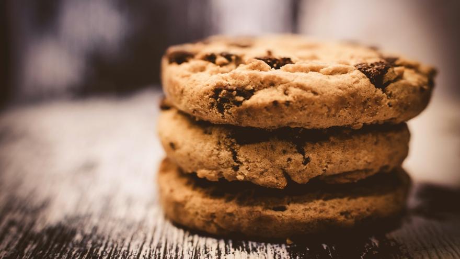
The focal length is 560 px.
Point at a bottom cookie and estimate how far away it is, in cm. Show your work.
Location: (277, 204)
Opposite edges: (162, 204), (404, 204)
Apparent size = 404 − 162 = 242 px
Real size ≈ 5.8 cm
Depth = focal length × real size ÷ apparent size = 560 × 5.8 ÷ 242 = 13.4 cm
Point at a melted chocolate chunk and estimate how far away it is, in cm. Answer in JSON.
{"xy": [230, 98], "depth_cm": 12.3}
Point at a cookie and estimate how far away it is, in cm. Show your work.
Location: (293, 83)
Opposite edges: (161, 75), (431, 89)
Apparent size = √((431 − 161)² + (89 − 75)²) = 270 px
Real size ≈ 6.2 cm
Depth = focal length × real size ÷ apparent size = 560 × 6.2 ÷ 270 = 12.9 cm
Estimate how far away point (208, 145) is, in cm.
13.1
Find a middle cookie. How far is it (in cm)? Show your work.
Location: (279, 150)
Opposite edges: (162, 144), (405, 155)
Apparent size = √((405 − 162)² + (155 − 144)²) = 243 px
Real size ≈ 5.6 cm
Depth = focal length × real size ÷ apparent size = 560 × 5.6 ÷ 243 = 12.9 cm
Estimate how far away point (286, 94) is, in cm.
12.2
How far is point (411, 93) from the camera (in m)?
0.132
